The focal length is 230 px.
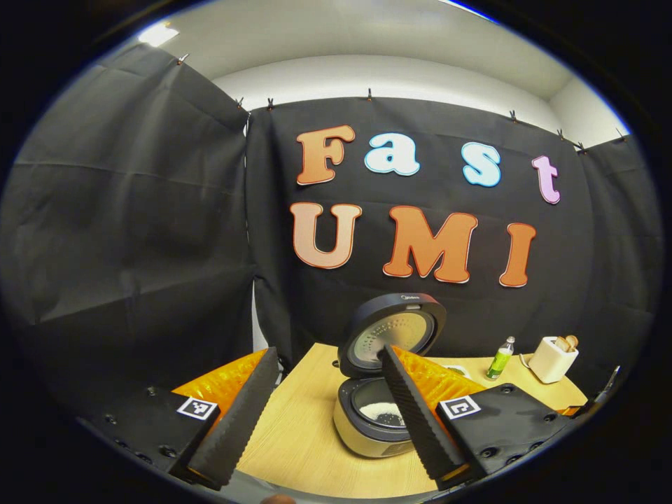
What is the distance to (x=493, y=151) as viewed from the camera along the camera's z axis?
2.281ft

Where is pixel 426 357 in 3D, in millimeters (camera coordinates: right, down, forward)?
(389, 504, 798)

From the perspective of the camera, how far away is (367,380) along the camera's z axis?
0.42 metres

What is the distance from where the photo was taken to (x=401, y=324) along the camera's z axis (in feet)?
1.31

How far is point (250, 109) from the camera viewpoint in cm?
91.4

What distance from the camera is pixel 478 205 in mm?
741

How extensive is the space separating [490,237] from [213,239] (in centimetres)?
110.1

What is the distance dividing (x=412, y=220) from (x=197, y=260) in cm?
81.4

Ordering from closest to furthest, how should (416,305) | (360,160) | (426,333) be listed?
(416,305), (426,333), (360,160)

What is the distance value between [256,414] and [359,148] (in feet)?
3.16

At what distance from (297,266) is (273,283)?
0.545 ft

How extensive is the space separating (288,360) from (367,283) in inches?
28.67

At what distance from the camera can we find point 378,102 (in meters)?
0.79

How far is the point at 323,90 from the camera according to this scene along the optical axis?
0.84 m

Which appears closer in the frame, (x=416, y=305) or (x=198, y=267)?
(x=416, y=305)

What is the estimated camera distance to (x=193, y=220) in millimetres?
685

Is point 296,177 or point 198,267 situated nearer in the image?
point 198,267

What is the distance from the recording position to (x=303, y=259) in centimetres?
97.4

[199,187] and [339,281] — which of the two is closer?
[199,187]

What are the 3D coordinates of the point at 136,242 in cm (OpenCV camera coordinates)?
(-57.2, -3.4, 45.2)

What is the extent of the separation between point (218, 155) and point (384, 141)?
0.70 m

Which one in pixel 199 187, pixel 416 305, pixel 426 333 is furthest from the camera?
pixel 199 187

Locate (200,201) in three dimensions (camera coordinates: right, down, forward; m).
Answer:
(-0.507, -0.217, 0.712)
